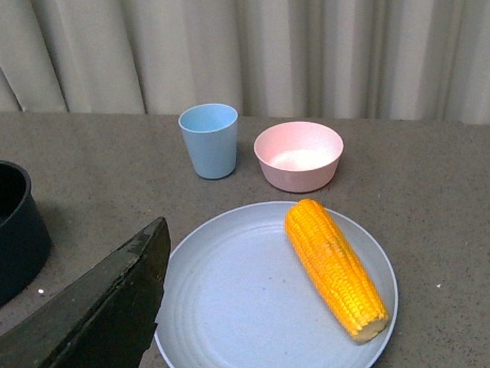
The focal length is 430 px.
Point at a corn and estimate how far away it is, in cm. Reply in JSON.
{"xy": [338, 276], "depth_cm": 37.8}
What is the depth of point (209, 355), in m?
0.359
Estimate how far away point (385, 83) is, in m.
0.726
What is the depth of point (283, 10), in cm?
64.8
